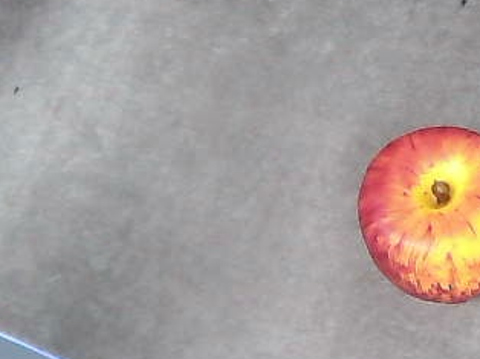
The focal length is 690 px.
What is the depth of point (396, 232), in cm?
27.7
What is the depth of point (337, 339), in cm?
34.5
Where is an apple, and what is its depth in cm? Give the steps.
Position in the image: (442, 199)
Edge pixels: (442, 127), (442, 301)
Size in the image = 301 - 127 = 174 px
Physical size ≈ 7.3 cm
Depth = focal length × physical size / size in the image = 690 × 7.3 / 174 = 28.9 cm
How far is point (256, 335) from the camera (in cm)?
36.2
